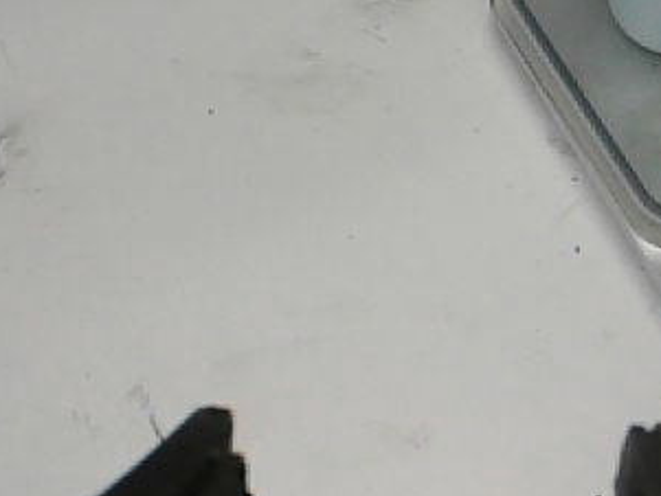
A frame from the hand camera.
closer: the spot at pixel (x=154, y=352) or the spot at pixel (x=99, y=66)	the spot at pixel (x=154, y=352)
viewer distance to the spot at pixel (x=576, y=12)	40.8cm
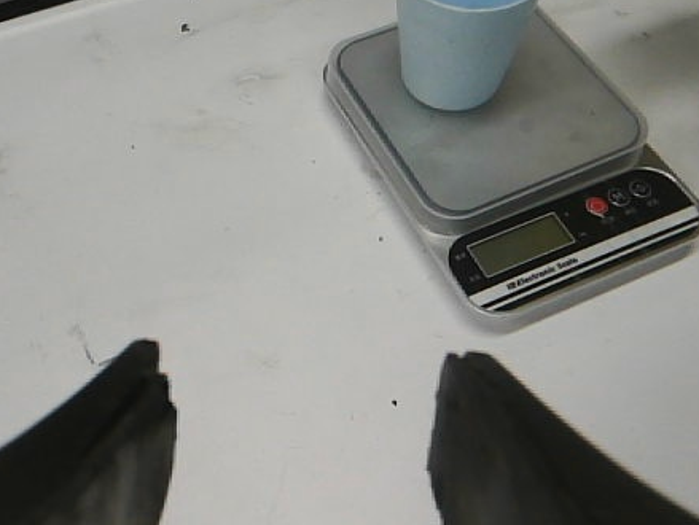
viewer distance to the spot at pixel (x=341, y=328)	40.9cm
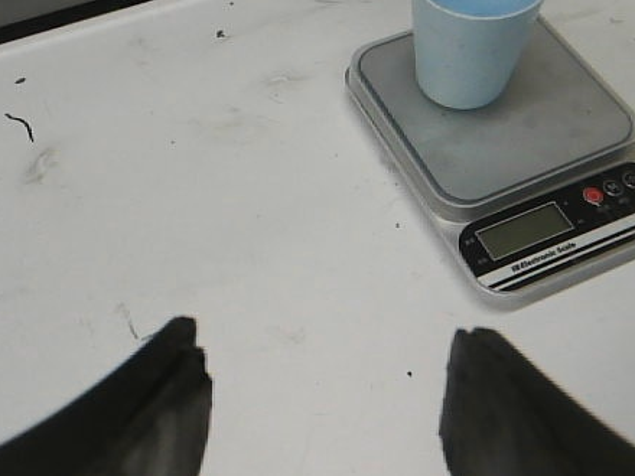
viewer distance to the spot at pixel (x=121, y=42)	53.3cm
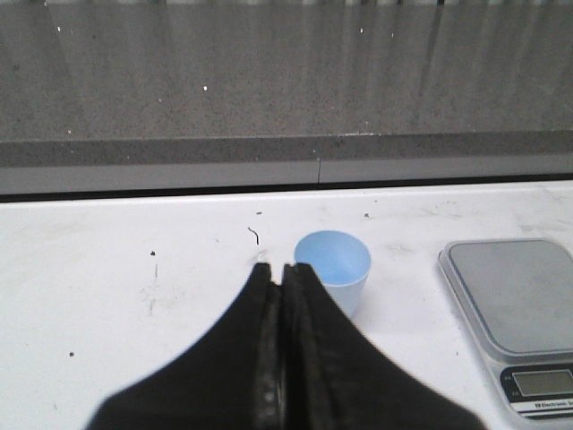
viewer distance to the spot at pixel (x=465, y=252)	49.4cm
